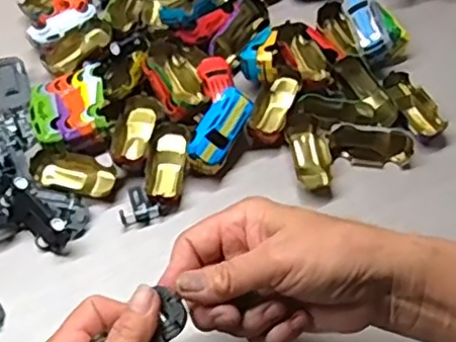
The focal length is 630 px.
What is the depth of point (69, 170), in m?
0.468
